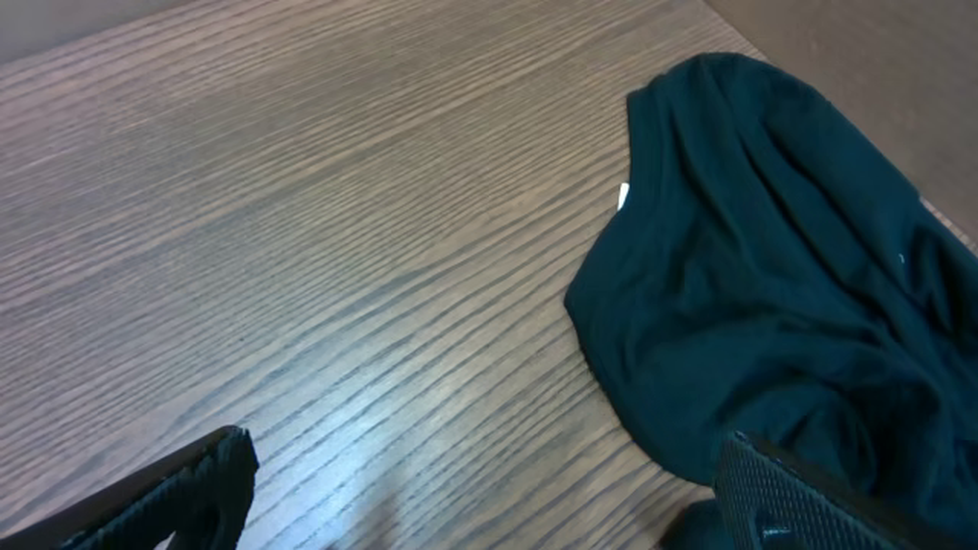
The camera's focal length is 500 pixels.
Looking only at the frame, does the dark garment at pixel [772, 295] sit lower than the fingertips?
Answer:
no
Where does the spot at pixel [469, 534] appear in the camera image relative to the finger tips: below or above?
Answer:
below
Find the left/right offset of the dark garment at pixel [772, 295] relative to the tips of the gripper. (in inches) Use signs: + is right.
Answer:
+6.3
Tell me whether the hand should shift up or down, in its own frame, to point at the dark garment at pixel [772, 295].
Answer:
down
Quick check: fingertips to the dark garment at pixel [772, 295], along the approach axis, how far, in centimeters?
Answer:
17.4
